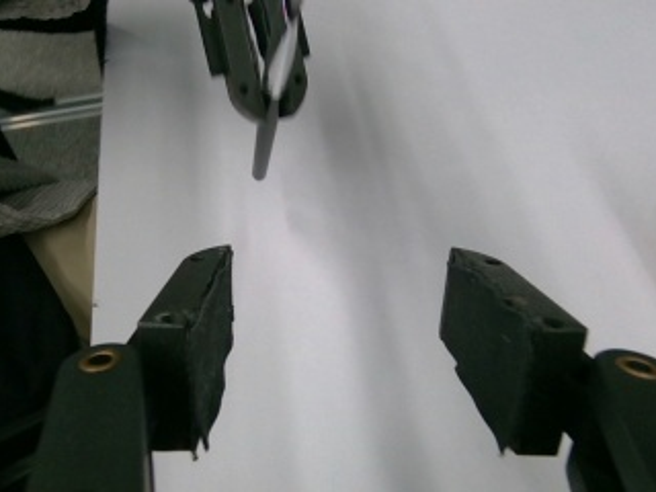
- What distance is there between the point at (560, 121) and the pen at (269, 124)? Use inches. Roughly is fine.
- 9 in
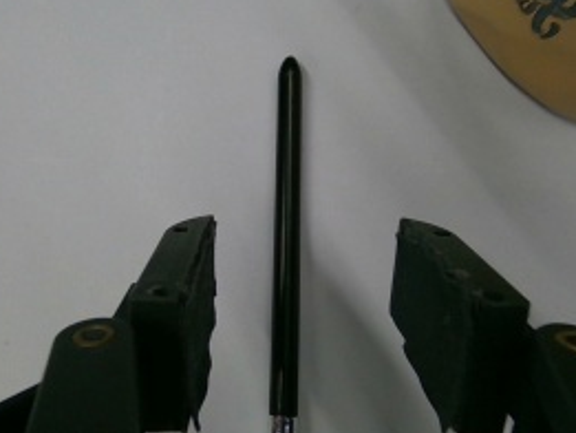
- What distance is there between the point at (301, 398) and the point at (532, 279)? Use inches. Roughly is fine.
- 3 in
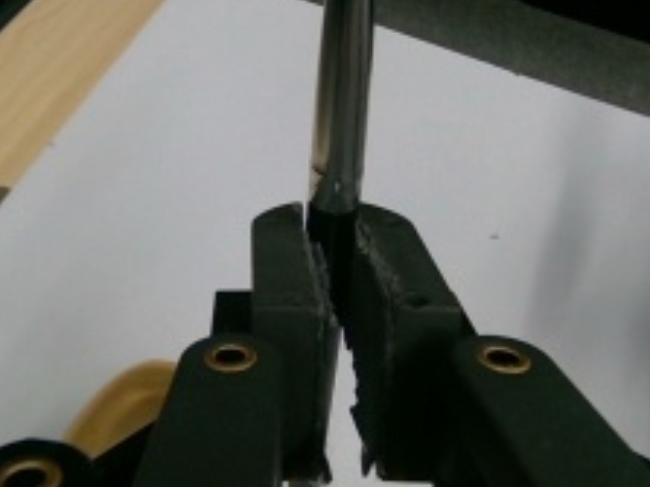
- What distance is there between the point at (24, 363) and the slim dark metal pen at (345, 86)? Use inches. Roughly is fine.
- 10 in
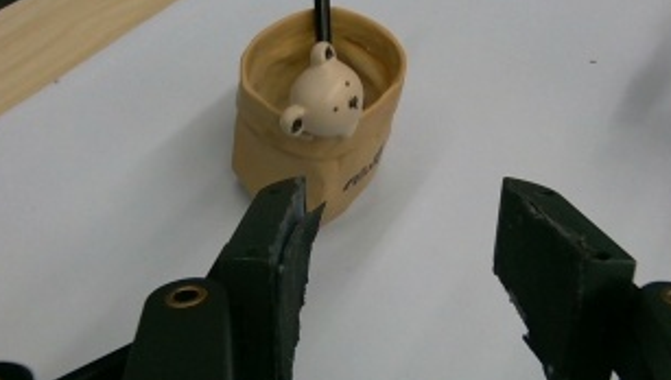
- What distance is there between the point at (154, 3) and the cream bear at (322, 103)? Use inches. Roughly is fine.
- 10 in
